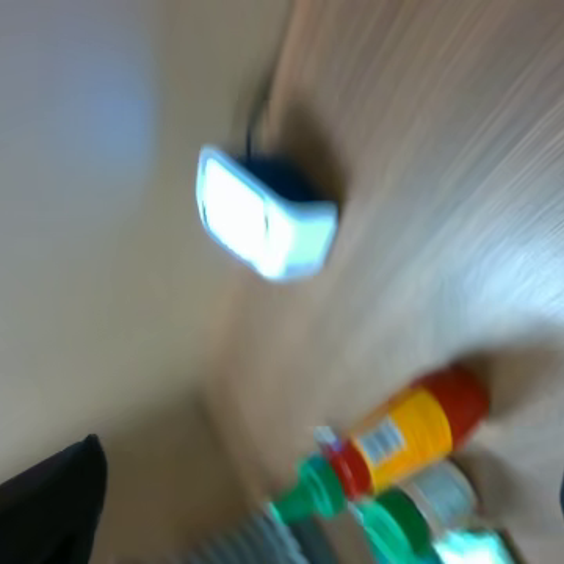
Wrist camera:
Straight-line distance, gripper fingertips to the white barcode scanner @ (270, 220)?
38.2cm
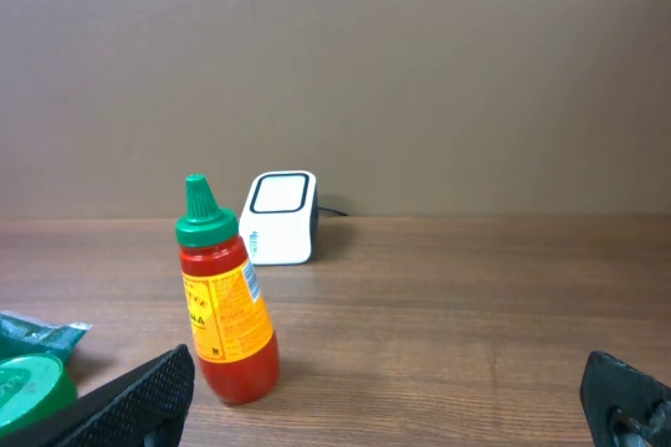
Straight-line distance, gripper fingertips to the white barcode scanner @ (280, 211)?
44.4cm
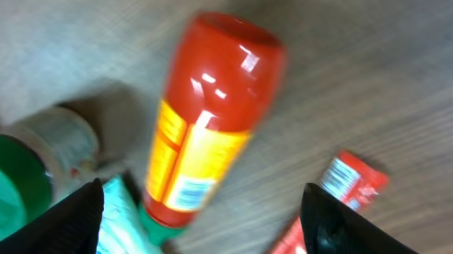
Straight-line distance, gripper fingertips to the green packet @ (123, 239)?
18.3cm
